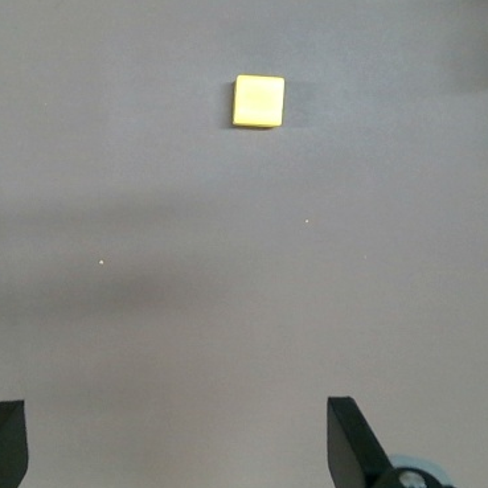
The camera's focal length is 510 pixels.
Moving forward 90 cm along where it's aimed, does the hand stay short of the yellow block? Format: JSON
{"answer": false}
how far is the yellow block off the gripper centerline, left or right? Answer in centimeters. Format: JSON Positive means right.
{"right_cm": 6.3}
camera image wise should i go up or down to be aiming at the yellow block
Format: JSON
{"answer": "up"}
